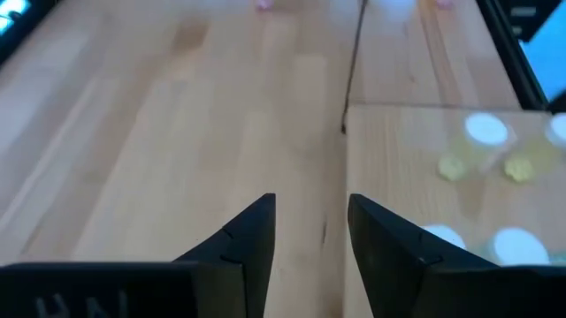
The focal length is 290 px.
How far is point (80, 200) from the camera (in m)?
0.30
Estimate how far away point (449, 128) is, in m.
0.27
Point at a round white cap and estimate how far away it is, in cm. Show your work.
Position in the image: (486, 128)
Opposite edges: (465, 129), (507, 129)
Apparent size = 507 − 465 = 42 px
Real size ≈ 2.8 cm
Depth = focal length × real size / apparent size = 290 × 2.8 / 42 = 19.3 cm
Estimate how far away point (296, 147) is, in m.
0.33
